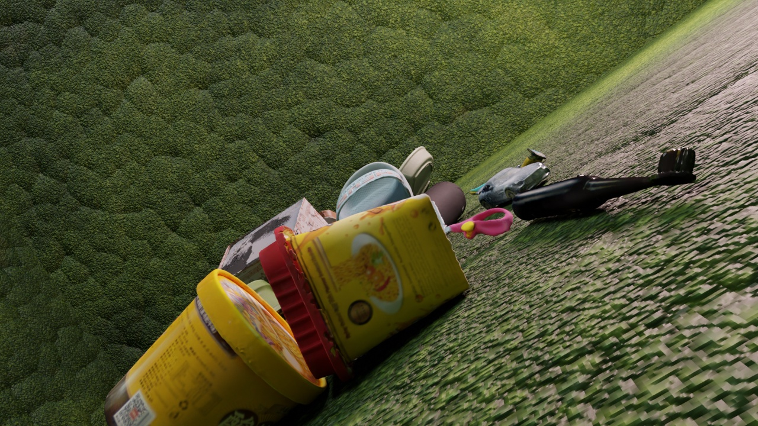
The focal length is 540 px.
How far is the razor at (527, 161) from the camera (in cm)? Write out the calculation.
Edge pixels: (470, 190), (543, 154)
Actual size across the line of sight: about 12.9 cm
Size in the image = sqrt((543 - 470)^2 + (190 - 154)^2) = 81 px
Distance = focal length * actual size / size in the image = 540 * 12.9 / 81 = 86.0 cm
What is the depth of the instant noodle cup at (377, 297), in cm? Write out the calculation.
Edge pixels: (284, 317), (450, 240)
Actual size across the line of sight: about 13.7 cm
Size in the image = sqrt((450 - 284)^2 + (317 - 240)^2) = 183 px
Distance = focal length * actual size / size in the image = 540 * 13.7 / 183 = 40.4 cm
